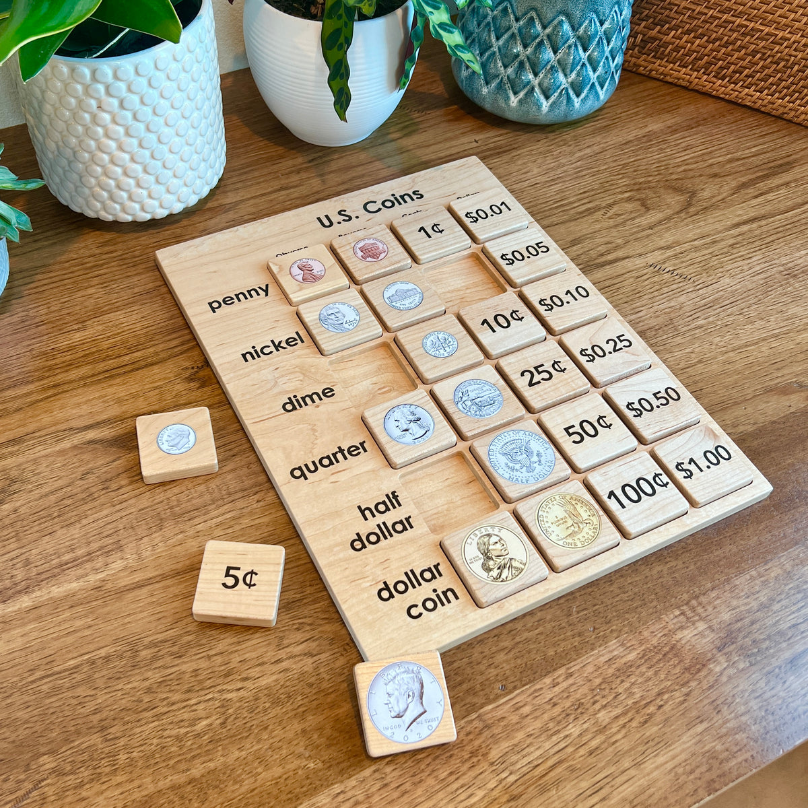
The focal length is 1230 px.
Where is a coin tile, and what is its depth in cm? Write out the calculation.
Pixel: (493, 558)
Edges: (444, 537), (544, 579)
Size in the image = √((544 − 444)² + (579 − 537)²) = 108 px
Actual size ≈ 4.4 cm
Depth = focal length × actual size / size in the image = 1230 × 4.4 / 108 = 50.1 cm
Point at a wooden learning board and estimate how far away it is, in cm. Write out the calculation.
Pixel: (448, 405)
Edges: (195, 240), (661, 545)
Size in the image = √((661 − 195)² + (545 − 240)²) = 557 px
Actual size ≈ 25.0 cm
Depth = focal length × actual size / size in the image = 1230 × 25.0 / 557 = 55.2 cm
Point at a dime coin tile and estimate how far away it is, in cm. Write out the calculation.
Pixel: (176, 444)
Edges: (138, 452), (213, 438)
Size in the image = √((213 − 138)² + (452 − 438)²) = 76 px
Actual size ≈ 3.3 cm
Depth = focal length × actual size / size in the image = 1230 × 3.3 / 76 = 53.4 cm
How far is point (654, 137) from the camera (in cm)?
70.8
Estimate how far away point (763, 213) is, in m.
0.67
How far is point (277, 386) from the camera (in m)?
0.56
